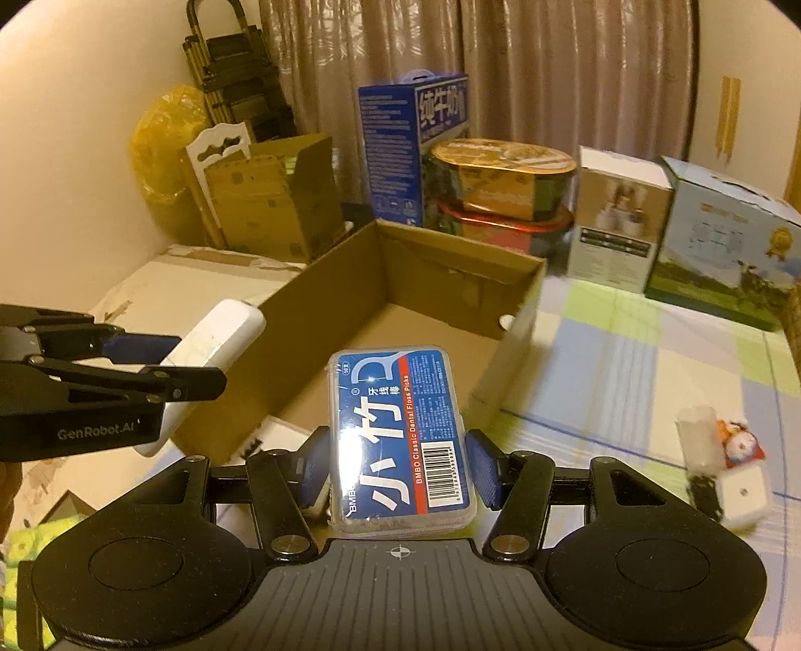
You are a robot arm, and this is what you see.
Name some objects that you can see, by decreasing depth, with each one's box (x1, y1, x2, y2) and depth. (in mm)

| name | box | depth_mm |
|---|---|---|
| open cardboard box | [206, 134, 345, 262] | 1086 |
| yellow plastic bag | [129, 85, 211, 204] | 1038 |
| white brown box | [12, 221, 546, 530] | 500 |
| open cardboard box | [173, 222, 546, 464] | 499 |
| round food container | [438, 199, 573, 257] | 488 |
| blue milk carton box | [358, 72, 469, 227] | 452 |
| round food container | [432, 138, 576, 222] | 433 |
| white brown box | [568, 147, 672, 292] | 414 |
| white plastic container | [676, 406, 726, 476] | 310 |
| white plastic container | [327, 347, 477, 538] | 124 |

